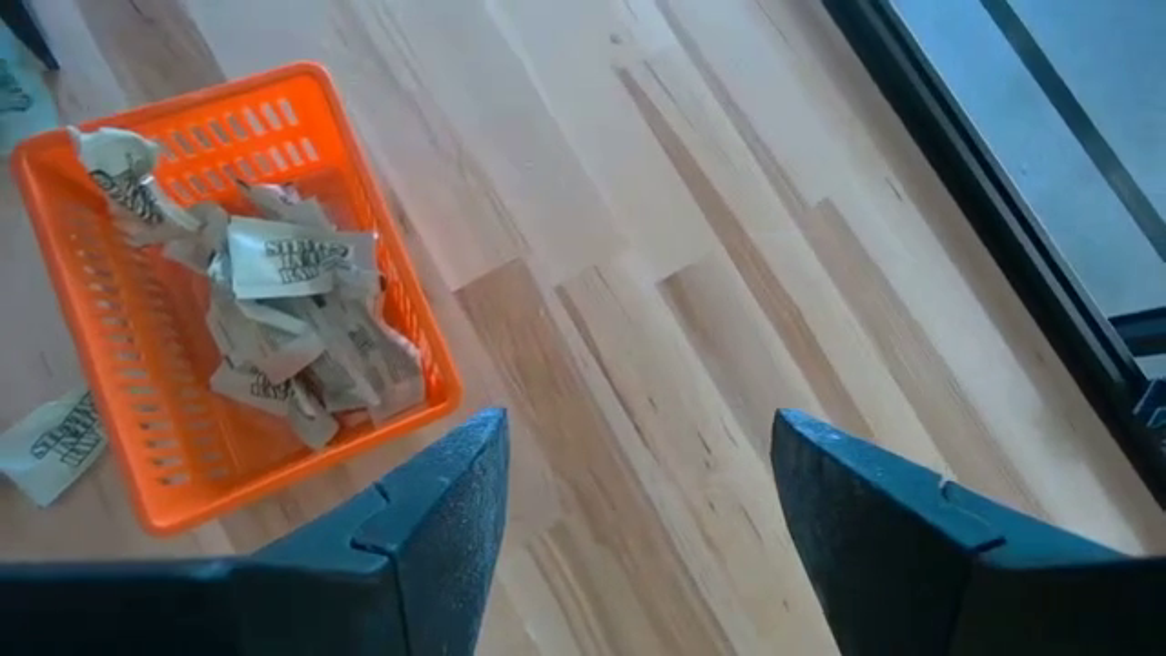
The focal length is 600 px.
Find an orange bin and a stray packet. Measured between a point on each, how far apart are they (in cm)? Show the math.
Orange bin: at (257, 128), depth ≈ 24.8 cm
Stray packet: at (55, 443), depth ≈ 24.1 cm
Gap across the image ≈ 15.4 cm
Depth gap = 24.8 − 24.1 = 0.7 cm
Total distance = √(gap across the image² + depth gap²) = √(15.4² + 0.7²) = 15.4 cm
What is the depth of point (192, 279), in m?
0.264
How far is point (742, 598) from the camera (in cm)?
27.8
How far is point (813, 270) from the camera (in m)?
0.318
